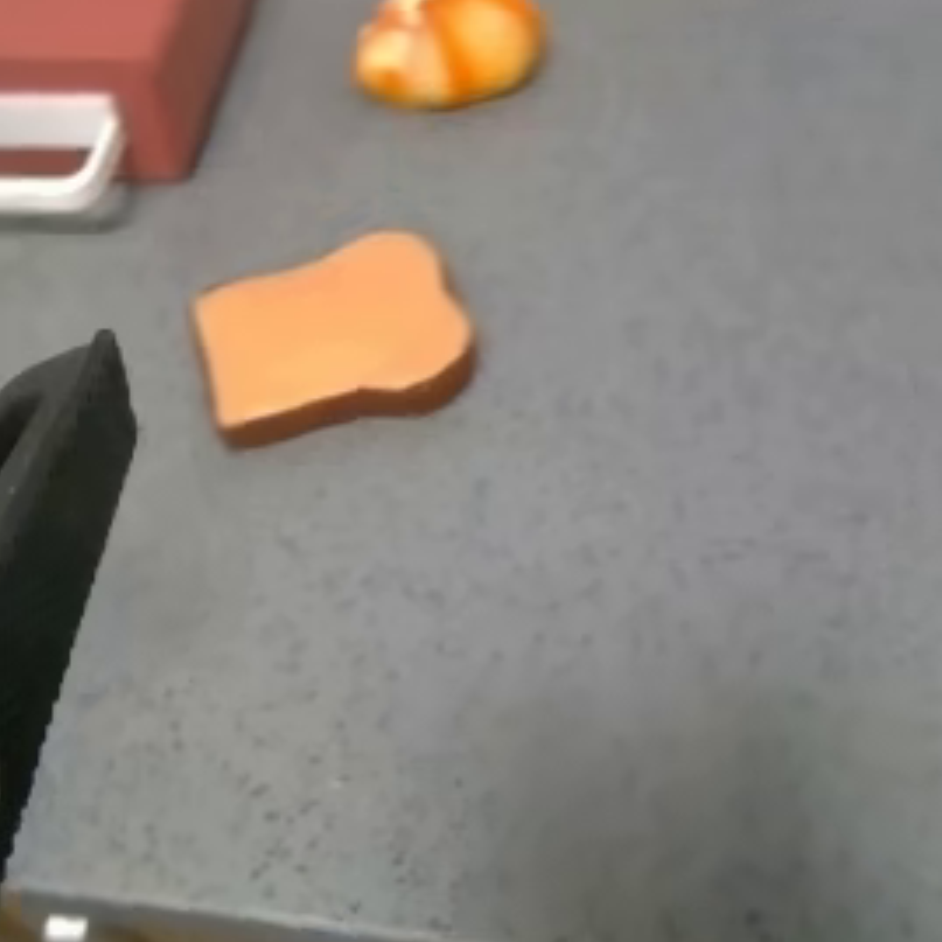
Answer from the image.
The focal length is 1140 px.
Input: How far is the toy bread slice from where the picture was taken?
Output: about 50.3 cm
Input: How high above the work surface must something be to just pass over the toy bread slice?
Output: about 2.4 cm
